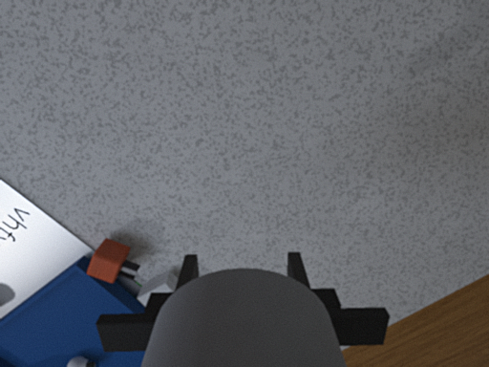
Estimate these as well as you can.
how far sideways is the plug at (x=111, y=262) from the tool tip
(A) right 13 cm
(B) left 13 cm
(B) left 13 cm
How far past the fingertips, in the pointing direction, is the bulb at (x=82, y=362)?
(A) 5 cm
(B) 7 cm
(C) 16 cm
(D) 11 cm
(D) 11 cm
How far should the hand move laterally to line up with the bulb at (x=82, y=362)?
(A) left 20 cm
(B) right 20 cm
(A) left 20 cm
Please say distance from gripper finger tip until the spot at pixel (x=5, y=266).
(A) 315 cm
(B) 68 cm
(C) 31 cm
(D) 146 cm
(C) 31 cm
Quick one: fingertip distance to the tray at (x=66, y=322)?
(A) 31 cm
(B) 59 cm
(A) 31 cm
